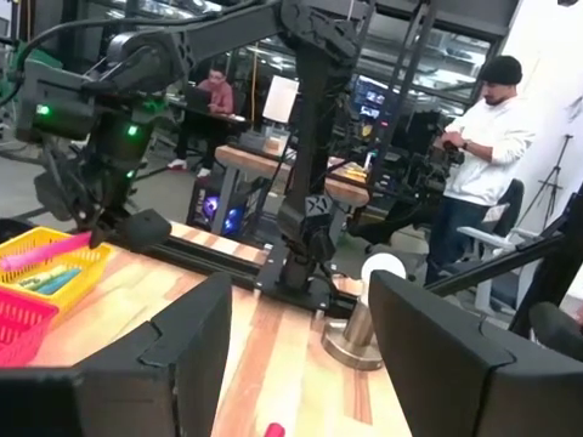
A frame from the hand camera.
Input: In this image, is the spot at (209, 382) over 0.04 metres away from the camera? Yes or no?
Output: Yes
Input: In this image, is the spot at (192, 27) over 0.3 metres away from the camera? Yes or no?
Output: Yes
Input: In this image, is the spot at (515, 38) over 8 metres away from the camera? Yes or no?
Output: No
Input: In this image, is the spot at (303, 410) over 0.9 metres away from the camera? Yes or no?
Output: No
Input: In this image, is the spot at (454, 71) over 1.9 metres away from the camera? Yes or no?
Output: Yes
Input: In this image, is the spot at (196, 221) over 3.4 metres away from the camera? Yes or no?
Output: No
